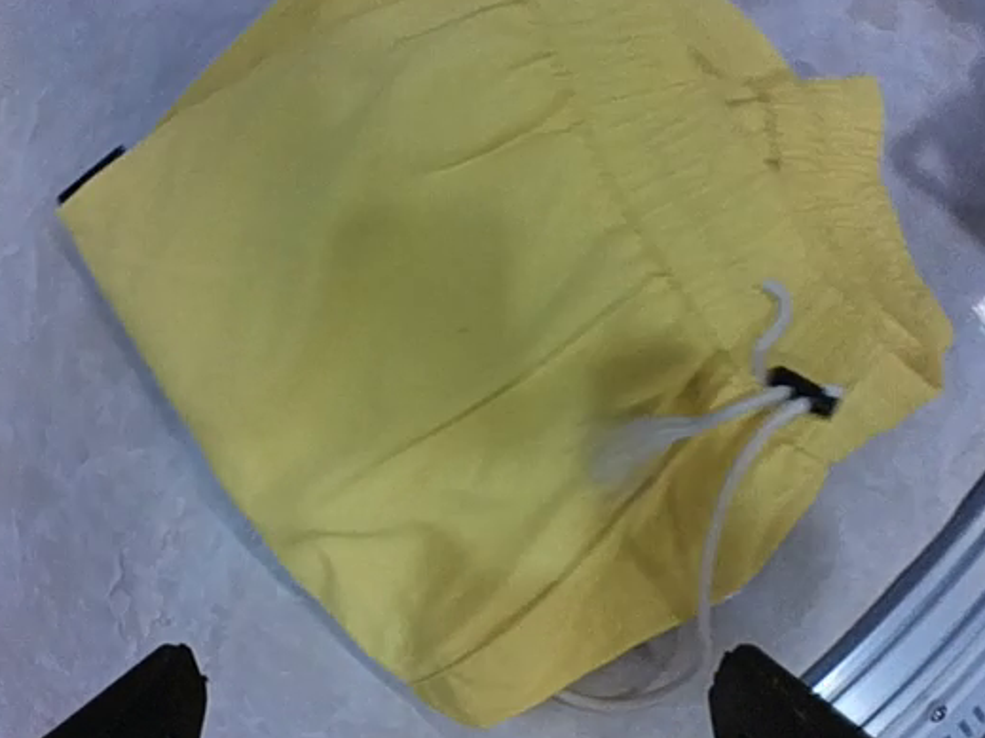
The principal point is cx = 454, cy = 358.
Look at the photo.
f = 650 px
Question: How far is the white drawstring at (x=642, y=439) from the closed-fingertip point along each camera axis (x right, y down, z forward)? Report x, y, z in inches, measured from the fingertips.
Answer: (2.3, -1.1, 4.1)

